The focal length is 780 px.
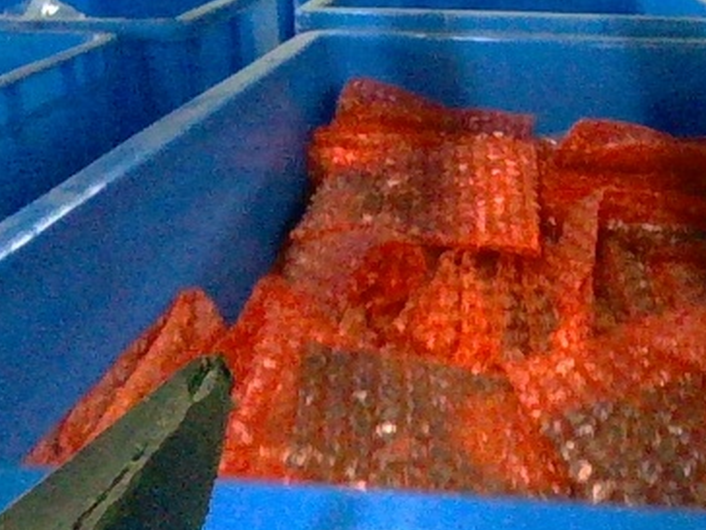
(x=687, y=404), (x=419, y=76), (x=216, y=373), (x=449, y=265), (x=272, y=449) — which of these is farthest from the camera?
(x=419, y=76)

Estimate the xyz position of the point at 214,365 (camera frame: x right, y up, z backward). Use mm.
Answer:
(-17, -12, -101)

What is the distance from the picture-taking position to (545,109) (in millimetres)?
562

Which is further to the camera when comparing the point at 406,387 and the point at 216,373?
the point at 406,387

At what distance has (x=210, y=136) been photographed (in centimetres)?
38.6

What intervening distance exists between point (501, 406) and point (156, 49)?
0.461m

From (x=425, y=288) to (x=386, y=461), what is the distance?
0.132 meters

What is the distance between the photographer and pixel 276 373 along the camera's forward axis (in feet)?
0.914

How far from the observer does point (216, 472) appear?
0.103 m

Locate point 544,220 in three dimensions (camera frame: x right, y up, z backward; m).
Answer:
(0.114, 0.027, -0.455)

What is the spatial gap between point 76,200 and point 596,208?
263 millimetres

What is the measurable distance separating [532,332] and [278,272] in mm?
168

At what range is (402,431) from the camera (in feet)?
0.876

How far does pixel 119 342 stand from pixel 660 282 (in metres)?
0.285

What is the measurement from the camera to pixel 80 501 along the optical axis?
7.8 cm

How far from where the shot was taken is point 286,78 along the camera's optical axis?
1.607 feet

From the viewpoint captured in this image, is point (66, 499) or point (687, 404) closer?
point (66, 499)

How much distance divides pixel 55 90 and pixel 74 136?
3.9 cm

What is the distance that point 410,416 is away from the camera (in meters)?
0.275

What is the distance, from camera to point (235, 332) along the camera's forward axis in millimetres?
302

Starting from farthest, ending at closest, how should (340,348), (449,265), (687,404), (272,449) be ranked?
1. (449,265)
2. (340,348)
3. (687,404)
4. (272,449)

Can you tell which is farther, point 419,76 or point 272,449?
point 419,76

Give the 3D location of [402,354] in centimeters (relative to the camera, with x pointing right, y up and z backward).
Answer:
(2.0, -3.5, -31.2)
